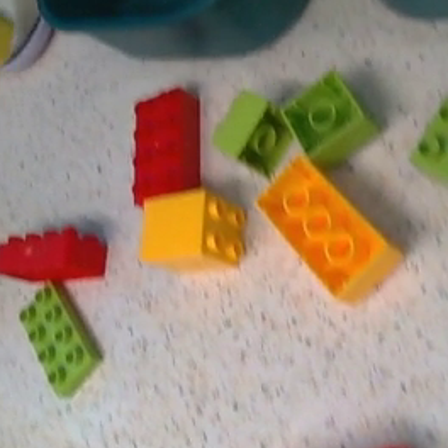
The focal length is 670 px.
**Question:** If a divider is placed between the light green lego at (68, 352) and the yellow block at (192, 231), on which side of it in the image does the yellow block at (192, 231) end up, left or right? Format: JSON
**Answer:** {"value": "right"}

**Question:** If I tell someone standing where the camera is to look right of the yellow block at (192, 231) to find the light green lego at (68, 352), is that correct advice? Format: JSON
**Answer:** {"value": "no"}

